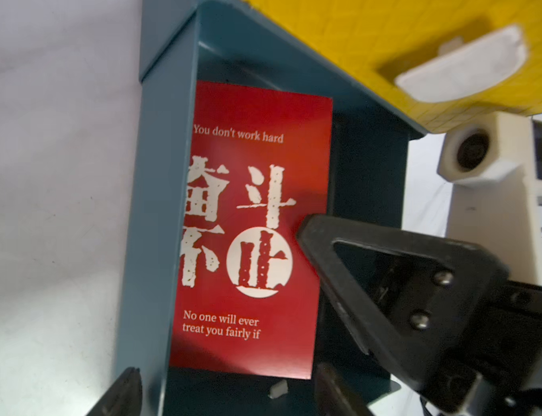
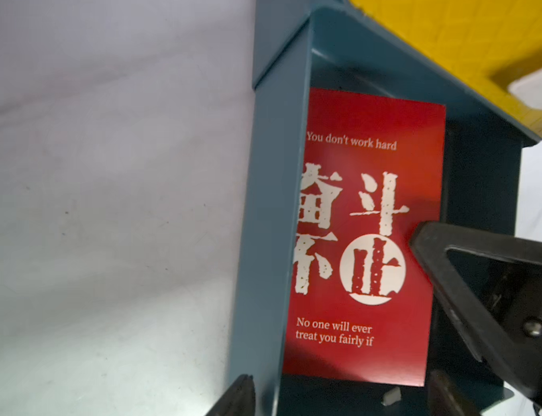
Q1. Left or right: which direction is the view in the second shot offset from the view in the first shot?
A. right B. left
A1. B

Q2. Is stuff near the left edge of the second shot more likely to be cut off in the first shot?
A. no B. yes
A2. B

